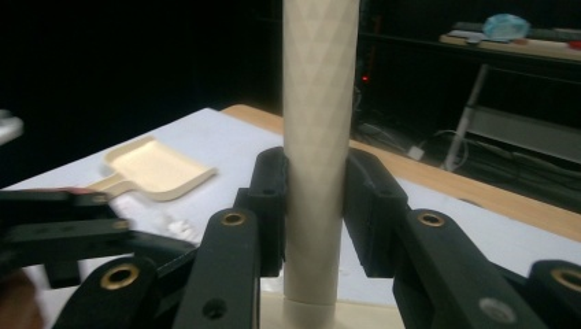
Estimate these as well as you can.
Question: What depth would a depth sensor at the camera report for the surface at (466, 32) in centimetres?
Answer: About 112.8 cm.

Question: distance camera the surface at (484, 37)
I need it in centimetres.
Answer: It's roughly 105.6 cm from the lens.

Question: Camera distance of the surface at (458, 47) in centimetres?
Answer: 95.2 cm or so.

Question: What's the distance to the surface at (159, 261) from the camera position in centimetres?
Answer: Around 14.1 cm.

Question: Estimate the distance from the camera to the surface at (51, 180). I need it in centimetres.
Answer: Maybe 44.4 cm.

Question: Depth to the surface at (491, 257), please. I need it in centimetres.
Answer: Estimated at 33.3 cm.

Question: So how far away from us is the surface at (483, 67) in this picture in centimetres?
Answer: Somewhere near 136.5 cm.

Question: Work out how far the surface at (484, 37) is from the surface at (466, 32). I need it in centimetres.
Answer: approx 9.1 cm

